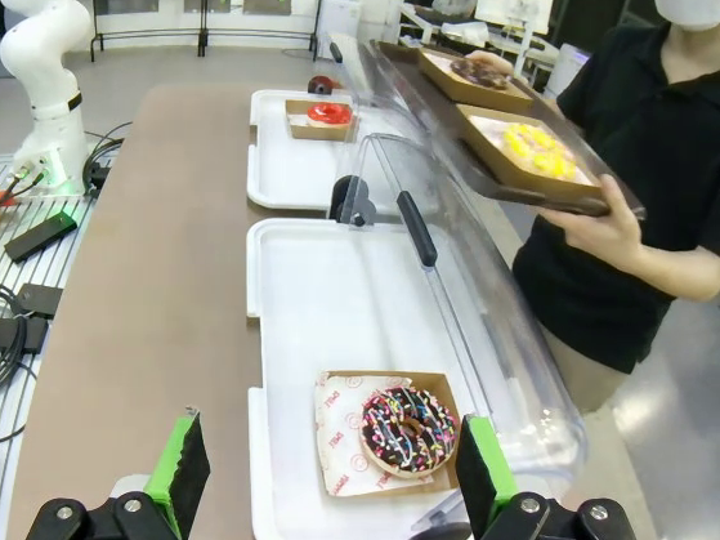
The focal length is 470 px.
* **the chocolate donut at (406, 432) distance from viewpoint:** 0.415 m.
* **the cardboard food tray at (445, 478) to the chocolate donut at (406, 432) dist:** 0.060 m.
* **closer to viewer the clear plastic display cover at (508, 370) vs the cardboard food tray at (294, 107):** The clear plastic display cover.
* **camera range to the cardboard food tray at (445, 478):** 0.404 m.
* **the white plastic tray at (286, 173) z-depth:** 0.770 m.
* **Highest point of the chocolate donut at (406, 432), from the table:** 0.040 m.
